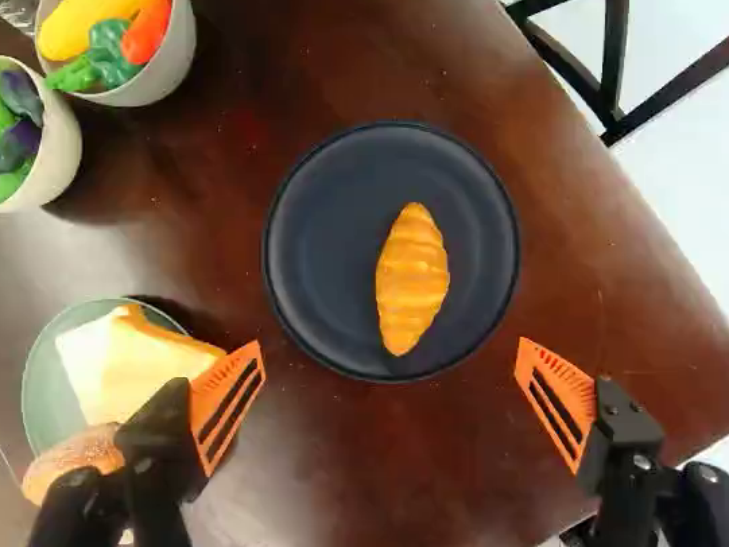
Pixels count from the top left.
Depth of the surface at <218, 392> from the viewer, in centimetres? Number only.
13.9
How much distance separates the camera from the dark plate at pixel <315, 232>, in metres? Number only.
0.346
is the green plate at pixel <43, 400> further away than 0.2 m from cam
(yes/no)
yes
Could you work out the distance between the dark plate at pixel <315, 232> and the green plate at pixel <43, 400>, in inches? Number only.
15.3
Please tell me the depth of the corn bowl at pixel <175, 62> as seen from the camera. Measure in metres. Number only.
0.344
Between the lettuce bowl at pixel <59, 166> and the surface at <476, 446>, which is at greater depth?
lettuce bowl at pixel <59, 166>
